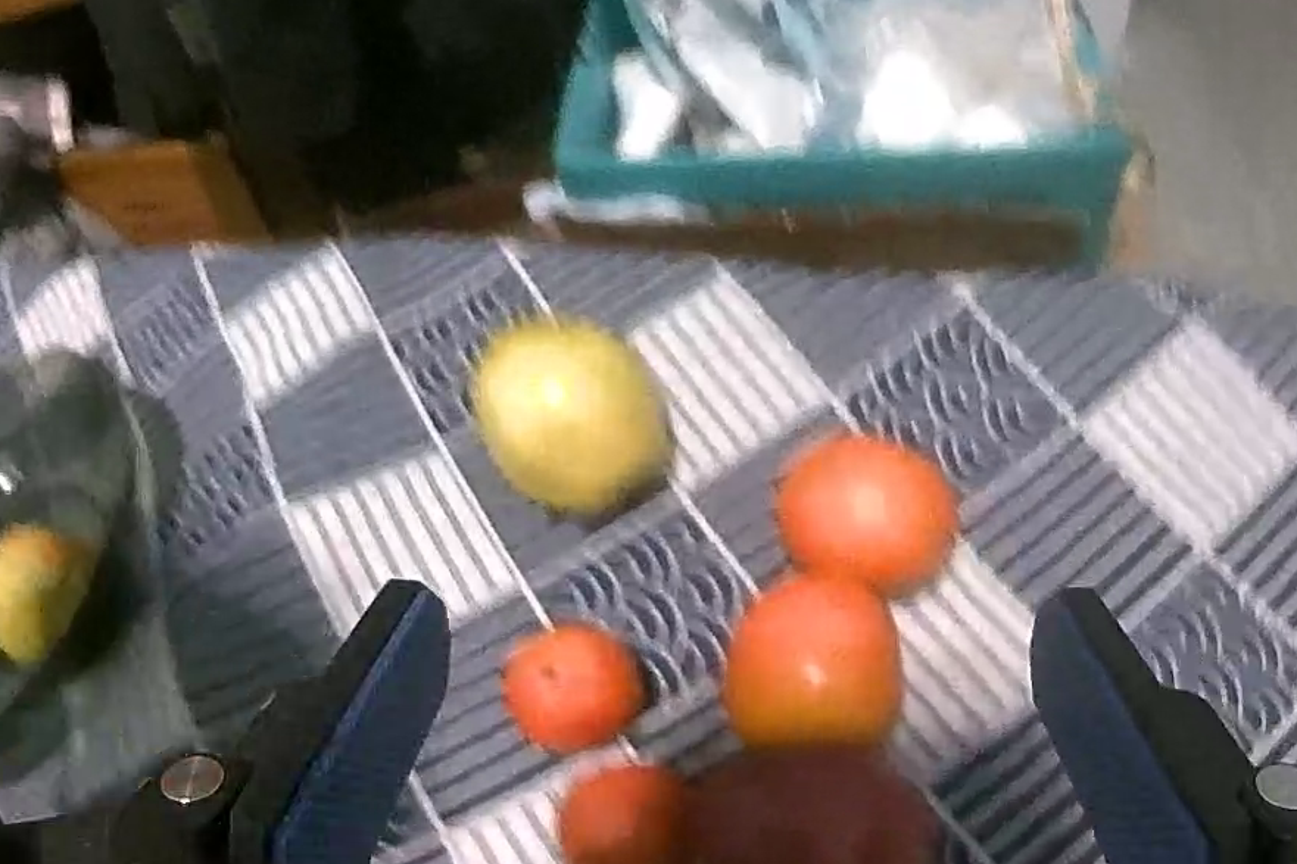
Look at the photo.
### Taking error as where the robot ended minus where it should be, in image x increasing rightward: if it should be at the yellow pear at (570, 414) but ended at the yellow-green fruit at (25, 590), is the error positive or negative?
negative

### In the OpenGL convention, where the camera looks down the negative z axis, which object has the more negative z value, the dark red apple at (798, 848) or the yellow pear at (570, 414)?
the yellow pear

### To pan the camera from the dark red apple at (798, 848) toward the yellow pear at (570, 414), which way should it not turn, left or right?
right

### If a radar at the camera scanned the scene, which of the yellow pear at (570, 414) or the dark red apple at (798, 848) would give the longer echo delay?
the yellow pear

